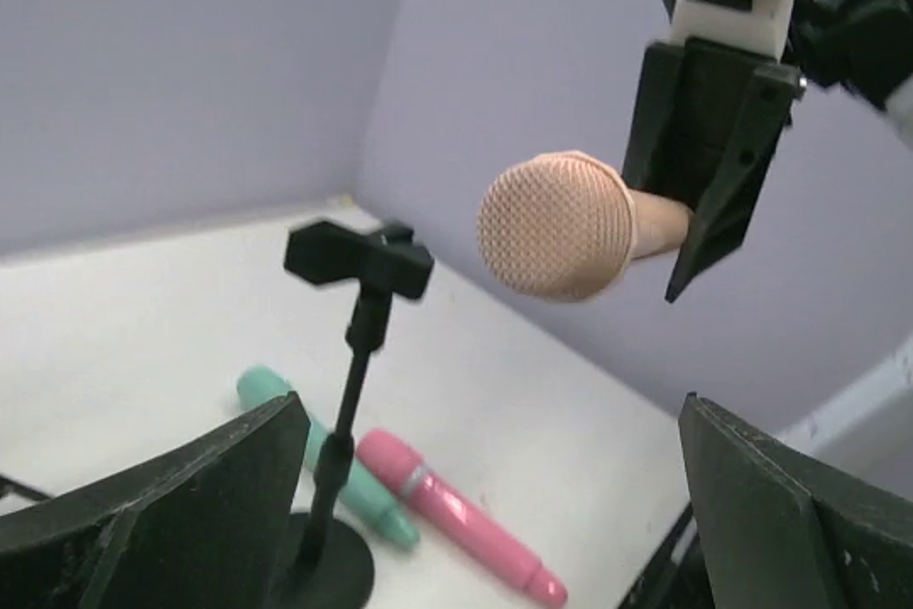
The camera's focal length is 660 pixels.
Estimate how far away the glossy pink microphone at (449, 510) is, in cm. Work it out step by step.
Real size ≈ 23.4 cm
Opposite edges: (364, 437), (561, 607)
Apparent size = √((561 − 364)² + (607 − 437)²) = 260 px
Distance = focal length × real size ÷ apparent size = 660 × 23.4 ÷ 260 = 59.4 cm
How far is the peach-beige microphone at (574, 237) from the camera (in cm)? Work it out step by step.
Real size ≈ 4.7 cm
Opposite edges: (543, 298), (611, 167)
Apparent size = √((611 − 543)² + (298 − 167)²) = 148 px
Distance = focal length × real size ÷ apparent size = 660 × 4.7 ÷ 148 = 21.0 cm
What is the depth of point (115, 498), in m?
0.089
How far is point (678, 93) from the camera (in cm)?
35.3
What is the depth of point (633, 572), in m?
0.649
